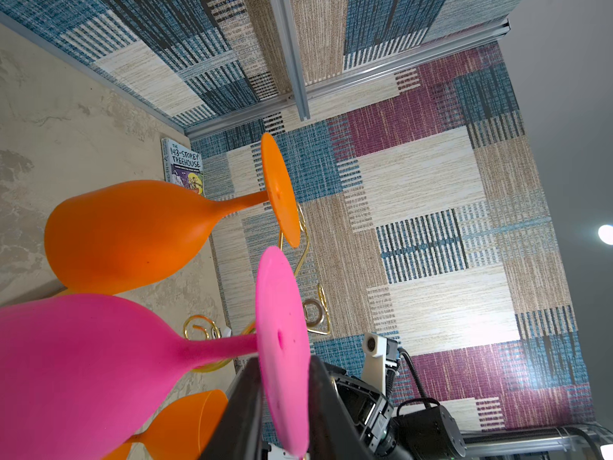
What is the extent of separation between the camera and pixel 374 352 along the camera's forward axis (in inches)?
16.68

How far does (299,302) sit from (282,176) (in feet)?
0.274

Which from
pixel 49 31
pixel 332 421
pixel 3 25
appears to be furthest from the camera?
pixel 49 31

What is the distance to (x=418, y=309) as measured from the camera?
2.538ft

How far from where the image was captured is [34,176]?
31.5 centimetres

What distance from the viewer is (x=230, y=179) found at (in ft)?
2.705

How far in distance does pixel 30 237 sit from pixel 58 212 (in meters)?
0.209

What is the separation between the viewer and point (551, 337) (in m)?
0.748

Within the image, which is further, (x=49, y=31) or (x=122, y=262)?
(x=49, y=31)

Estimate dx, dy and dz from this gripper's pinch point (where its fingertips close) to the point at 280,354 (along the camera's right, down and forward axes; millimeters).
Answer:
(-1, -5, 3)

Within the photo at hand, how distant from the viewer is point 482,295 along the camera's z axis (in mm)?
756

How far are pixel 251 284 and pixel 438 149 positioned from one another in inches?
26.44

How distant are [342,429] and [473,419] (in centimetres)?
96.0

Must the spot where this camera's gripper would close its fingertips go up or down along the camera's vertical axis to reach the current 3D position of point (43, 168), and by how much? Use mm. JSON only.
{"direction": "up", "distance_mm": 129}

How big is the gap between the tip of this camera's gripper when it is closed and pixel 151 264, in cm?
13.3

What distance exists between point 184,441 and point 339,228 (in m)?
0.593

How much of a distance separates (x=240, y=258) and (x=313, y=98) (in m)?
0.525

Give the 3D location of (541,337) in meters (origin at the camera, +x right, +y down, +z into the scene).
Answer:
(0.620, 0.264, 0.750)

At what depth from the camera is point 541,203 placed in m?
0.733

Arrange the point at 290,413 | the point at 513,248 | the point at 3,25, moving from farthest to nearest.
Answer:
the point at 513,248 → the point at 3,25 → the point at 290,413

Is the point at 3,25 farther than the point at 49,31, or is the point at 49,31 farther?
the point at 49,31

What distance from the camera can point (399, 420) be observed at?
428 millimetres

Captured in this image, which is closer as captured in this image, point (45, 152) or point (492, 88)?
point (45, 152)

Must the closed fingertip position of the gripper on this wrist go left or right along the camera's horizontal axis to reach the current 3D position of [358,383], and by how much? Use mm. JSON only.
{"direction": "right", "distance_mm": 81}

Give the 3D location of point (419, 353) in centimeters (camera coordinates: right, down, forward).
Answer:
(31.9, 32.9, 77.9)

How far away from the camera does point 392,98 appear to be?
0.771m

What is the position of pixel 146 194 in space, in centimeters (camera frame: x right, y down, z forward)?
(-11.3, -2.3, 17.1)
